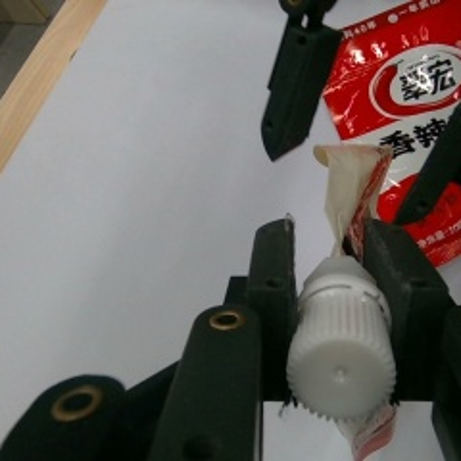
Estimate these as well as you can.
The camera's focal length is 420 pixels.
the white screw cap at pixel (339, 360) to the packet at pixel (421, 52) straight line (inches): 13
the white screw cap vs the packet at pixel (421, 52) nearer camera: white screw cap
